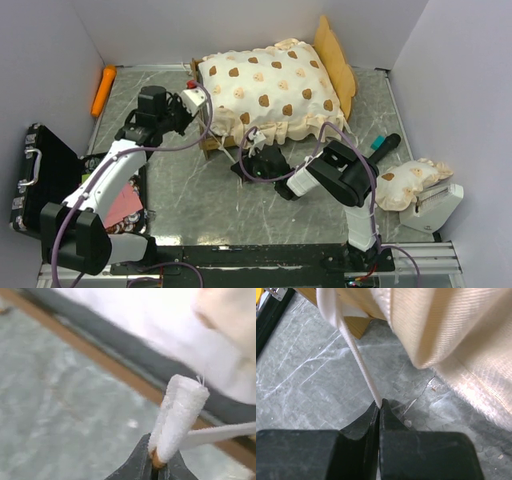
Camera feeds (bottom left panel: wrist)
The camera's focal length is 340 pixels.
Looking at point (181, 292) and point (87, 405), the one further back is point (87, 405).
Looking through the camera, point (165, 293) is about 21.1 cm away.
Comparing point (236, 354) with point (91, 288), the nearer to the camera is point (236, 354).
